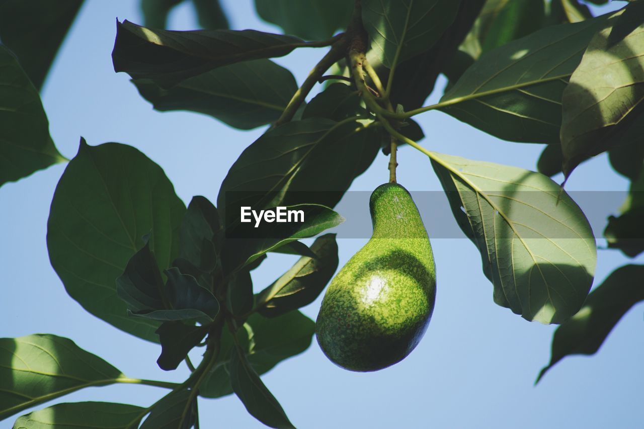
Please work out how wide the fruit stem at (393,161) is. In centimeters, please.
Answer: About 0.5cm.
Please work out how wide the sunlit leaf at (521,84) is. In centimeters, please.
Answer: About 7.5cm.
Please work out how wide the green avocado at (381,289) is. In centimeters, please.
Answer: About 6.2cm.
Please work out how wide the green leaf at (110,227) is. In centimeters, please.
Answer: About 9.8cm.
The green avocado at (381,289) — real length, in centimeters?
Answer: About 11.3cm.
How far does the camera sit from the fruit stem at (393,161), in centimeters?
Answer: About 60.2cm.
